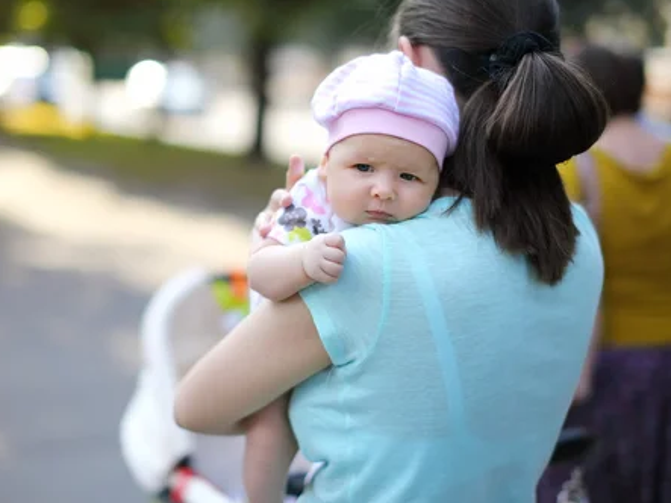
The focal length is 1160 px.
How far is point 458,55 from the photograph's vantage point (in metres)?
1.88

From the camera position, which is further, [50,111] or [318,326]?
[50,111]

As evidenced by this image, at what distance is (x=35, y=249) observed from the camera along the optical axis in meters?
11.9

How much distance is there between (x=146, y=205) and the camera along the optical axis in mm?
15868

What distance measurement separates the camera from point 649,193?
11.0 feet

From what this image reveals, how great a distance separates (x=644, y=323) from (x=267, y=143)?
75.8ft

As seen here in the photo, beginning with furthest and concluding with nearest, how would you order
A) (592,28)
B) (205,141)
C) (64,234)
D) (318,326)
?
(205,141)
(592,28)
(64,234)
(318,326)

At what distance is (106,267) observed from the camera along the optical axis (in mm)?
11041

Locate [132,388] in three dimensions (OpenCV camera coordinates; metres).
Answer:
(-1.24, 0.84, 7.05)

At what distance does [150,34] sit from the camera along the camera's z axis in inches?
1016

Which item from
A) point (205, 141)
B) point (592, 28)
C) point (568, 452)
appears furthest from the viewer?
point (205, 141)

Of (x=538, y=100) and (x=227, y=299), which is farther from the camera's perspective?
(x=227, y=299)

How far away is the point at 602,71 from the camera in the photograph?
132 inches

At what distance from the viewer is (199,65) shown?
2447 inches

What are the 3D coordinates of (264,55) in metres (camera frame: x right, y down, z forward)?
(-1.33, -3.67, 21.58)

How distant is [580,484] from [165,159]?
64.4ft

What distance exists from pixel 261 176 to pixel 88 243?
7077 mm

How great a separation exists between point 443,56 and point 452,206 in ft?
0.95

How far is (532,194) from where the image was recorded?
179 cm

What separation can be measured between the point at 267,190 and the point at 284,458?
15.6 meters

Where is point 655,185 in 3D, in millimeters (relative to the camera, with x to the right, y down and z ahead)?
(923, -191, 3376)

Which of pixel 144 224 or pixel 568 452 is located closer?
pixel 568 452

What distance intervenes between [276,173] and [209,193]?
2.91 metres
